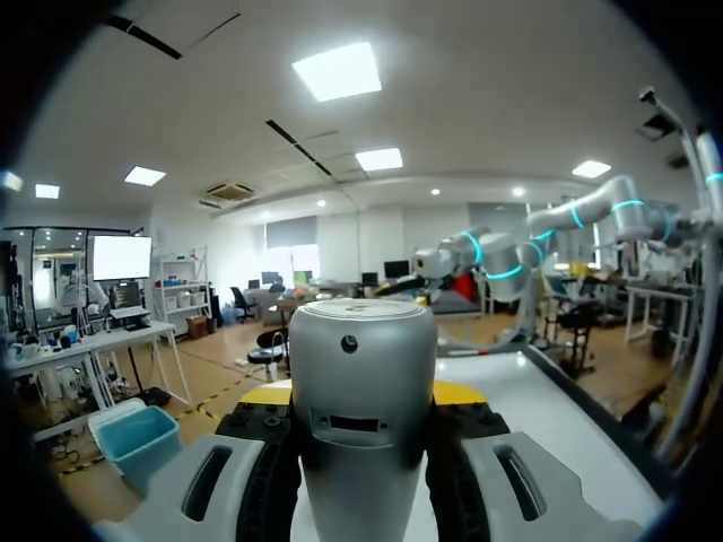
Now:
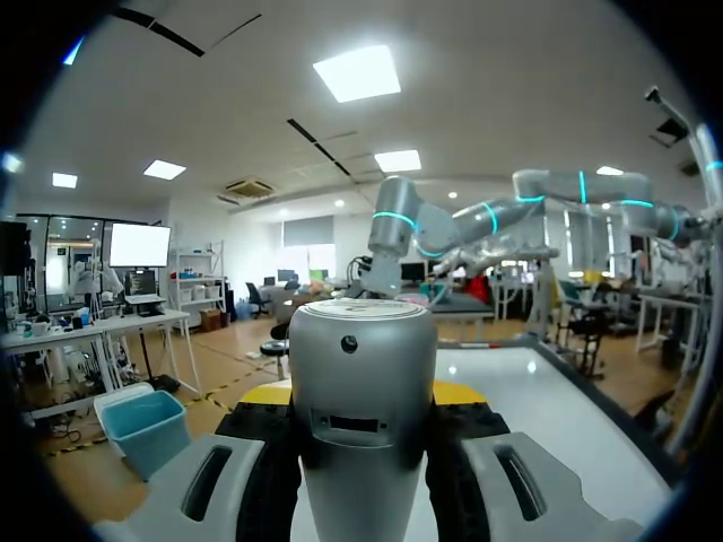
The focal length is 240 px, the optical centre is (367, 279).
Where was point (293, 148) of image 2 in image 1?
[273, 150]
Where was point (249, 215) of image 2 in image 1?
[231, 218]
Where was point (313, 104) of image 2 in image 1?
[293, 105]
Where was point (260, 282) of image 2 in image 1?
[245, 286]
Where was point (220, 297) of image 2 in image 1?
[206, 303]
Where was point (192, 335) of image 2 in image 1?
[180, 344]
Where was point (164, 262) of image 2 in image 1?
[147, 273]
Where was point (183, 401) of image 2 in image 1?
[175, 414]
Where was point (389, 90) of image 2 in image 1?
[370, 89]
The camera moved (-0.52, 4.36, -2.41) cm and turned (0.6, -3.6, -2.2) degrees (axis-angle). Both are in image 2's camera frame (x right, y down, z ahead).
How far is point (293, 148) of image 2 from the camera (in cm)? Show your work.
In image 1: (273, 150)
Lens distortion: too large to triangulate
Depth ≈ 262.5 cm
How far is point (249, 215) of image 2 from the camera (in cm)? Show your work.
In image 1: (231, 218)
Lens distortion: too large to triangulate
Depth ≈ 496.6 cm
